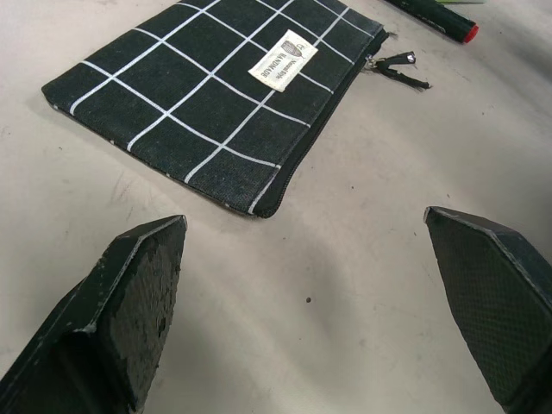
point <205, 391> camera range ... 11.5cm
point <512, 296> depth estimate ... 6.4cm
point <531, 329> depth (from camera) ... 6.0cm
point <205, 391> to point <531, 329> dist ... 9.7cm
